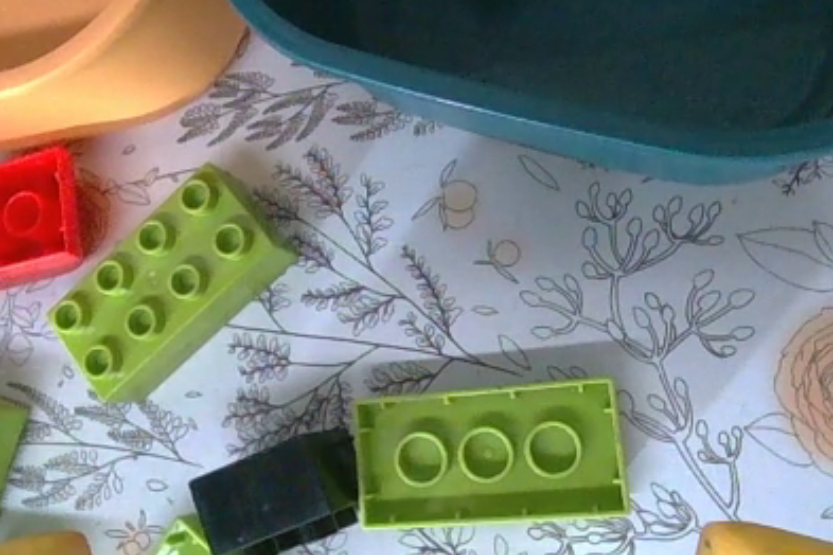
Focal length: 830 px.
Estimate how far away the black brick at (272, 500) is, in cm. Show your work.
True span ≈ 3.9 cm
Edges: (204, 528), (355, 468)
Apparent span = √((355 - 204)² + (528 - 468)²) = 162 px
Depth = focal length · true span / apparent span = 830 · 3.9 / 162 = 20.0 cm
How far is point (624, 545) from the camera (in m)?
0.20
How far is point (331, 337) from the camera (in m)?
0.23
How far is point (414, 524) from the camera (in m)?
0.20
